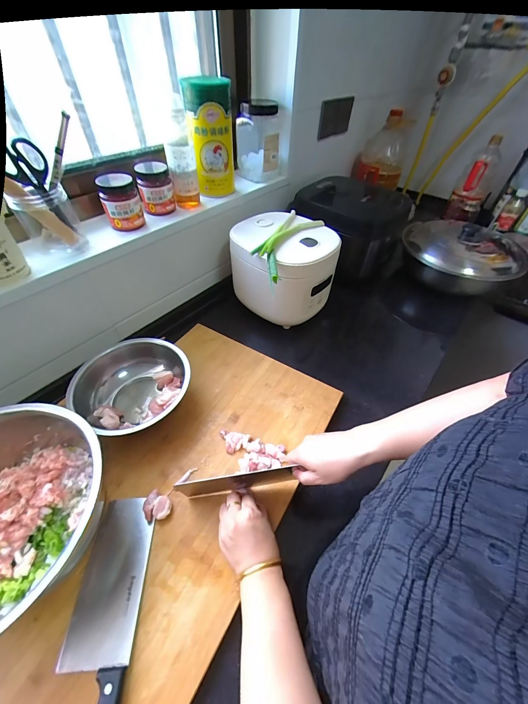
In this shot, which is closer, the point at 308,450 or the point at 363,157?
the point at 308,450

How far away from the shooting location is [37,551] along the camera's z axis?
35.8 cm

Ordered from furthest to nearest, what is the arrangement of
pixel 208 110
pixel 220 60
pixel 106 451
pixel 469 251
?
pixel 469 251 → pixel 220 60 → pixel 208 110 → pixel 106 451

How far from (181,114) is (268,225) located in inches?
10.21

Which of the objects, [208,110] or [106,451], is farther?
[208,110]

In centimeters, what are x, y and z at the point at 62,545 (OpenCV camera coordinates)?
(-25.6, 24.6, 35.1)

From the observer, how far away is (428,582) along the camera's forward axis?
0.457 ft

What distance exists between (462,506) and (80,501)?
463mm

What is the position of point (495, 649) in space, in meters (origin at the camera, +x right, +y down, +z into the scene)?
(0.089, 0.115, 0.107)

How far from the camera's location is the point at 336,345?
0.952 meters

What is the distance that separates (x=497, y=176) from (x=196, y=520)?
1.452 metres

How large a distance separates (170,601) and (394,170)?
1404 millimetres

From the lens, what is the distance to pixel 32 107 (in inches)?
23.12

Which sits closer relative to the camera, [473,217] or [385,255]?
[385,255]

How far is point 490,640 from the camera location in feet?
0.357

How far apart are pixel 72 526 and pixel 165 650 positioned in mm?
188

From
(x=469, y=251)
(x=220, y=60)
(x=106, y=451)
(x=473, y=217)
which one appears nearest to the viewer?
(x=106, y=451)

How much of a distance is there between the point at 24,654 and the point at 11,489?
184mm

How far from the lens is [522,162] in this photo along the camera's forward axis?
960 millimetres

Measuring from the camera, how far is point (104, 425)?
473mm

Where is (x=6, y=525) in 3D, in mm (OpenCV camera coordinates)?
(-326, 219, 350)

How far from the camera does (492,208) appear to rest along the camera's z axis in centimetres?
109.2

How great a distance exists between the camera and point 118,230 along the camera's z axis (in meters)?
0.548
